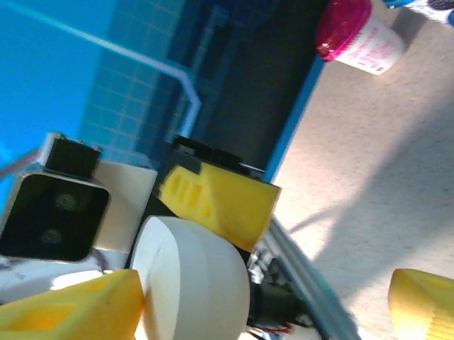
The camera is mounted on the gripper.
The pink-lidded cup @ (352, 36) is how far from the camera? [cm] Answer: I'd say 42.0 centimeters.
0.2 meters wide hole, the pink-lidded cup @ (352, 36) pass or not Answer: yes
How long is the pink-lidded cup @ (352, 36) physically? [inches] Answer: Roughly 4.9 inches.
